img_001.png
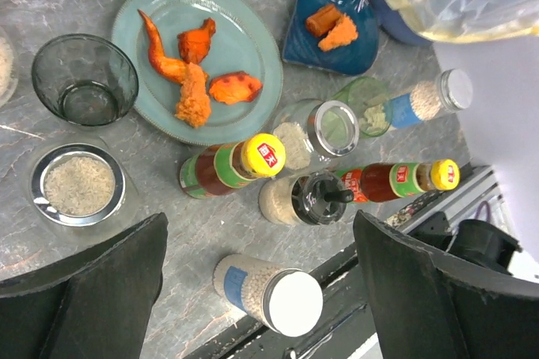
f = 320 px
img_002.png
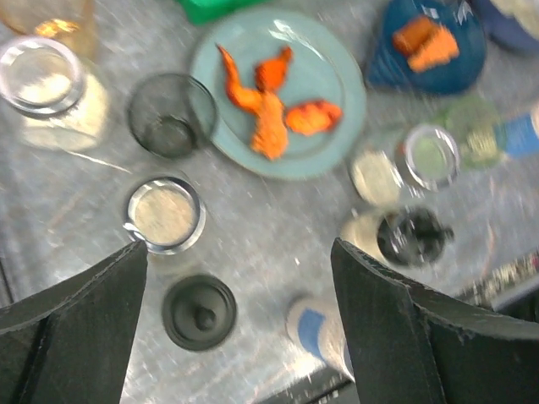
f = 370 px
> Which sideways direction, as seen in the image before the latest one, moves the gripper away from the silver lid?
right
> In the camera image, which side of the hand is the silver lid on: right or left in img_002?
left
